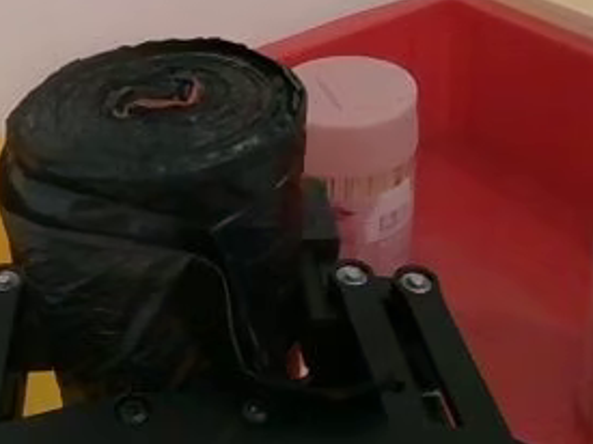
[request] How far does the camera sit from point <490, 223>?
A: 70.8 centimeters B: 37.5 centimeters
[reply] B
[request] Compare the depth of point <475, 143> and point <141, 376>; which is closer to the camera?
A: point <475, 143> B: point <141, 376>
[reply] B
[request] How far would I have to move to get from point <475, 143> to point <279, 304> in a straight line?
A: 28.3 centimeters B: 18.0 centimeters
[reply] A
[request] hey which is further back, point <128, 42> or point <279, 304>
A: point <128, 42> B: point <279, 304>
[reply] A
